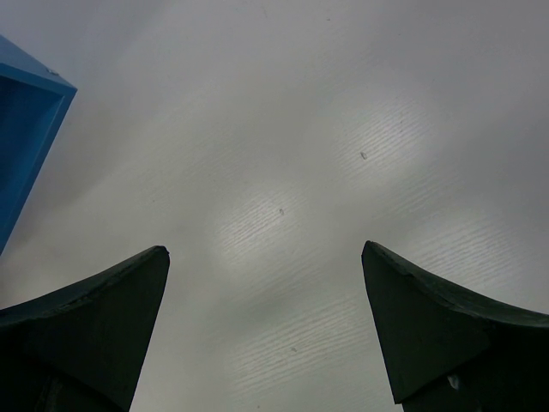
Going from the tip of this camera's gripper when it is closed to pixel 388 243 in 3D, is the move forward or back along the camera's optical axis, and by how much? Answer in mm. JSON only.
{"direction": "forward", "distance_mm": 152}

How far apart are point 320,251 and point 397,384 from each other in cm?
20.9

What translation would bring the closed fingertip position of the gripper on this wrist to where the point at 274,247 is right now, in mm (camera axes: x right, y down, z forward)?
(3, 19, 180)

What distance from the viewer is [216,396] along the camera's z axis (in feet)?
1.15

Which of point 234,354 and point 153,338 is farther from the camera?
point 153,338

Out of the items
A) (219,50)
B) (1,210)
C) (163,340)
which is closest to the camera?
(219,50)

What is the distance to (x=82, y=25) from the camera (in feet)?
1.24

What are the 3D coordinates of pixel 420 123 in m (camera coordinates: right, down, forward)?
(0.124, -0.073, 0.290)

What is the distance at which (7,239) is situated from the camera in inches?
16.51

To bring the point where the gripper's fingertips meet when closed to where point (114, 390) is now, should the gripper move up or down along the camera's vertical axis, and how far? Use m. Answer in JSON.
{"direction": "down", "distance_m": 0.034}

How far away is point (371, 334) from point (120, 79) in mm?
367

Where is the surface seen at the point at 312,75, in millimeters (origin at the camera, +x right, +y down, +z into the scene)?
(34, -123, 313)

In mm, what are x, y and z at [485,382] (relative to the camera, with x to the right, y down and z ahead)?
(40, 33, 64)

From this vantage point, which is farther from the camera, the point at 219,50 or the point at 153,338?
the point at 153,338

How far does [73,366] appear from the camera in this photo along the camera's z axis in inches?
3.15

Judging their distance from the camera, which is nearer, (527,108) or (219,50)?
(527,108)

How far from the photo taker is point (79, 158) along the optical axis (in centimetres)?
38.7

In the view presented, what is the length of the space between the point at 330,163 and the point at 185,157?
149 mm

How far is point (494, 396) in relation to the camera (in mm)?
64

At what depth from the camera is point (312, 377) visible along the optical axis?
12.72 inches

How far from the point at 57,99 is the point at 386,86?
0.35 metres

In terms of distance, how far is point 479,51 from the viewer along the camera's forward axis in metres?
0.28

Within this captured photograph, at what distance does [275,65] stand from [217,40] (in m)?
0.07

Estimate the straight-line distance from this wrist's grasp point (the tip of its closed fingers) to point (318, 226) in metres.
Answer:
0.17

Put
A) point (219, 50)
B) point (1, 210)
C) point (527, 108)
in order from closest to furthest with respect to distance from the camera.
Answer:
point (527, 108) < point (219, 50) < point (1, 210)

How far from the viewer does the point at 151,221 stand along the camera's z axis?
14.34 inches

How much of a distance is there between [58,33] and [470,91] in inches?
17.28
